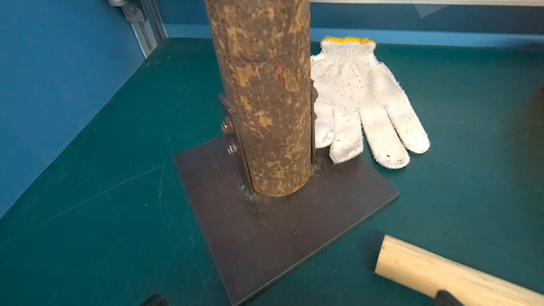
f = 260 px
Q1. Is the tool center point of the end effector to the right of the glove located at (360, 104)?
A1. No.

Q2. Estimate from the photo: is the tree trunk located at (252, 54) more than 22cm from the gripper's fingertips in a straight line?
A2. No.

Q3. To end up at the tree trunk located at (252, 54), does the glove located at (360, 104) have to move farther from the camera or closer to it?
A3. Closer.

